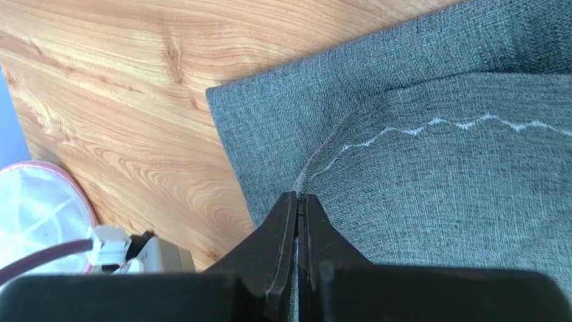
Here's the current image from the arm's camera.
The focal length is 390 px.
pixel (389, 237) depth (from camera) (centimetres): 20.8
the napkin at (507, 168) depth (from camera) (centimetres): 16.5
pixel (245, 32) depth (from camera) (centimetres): 22.7
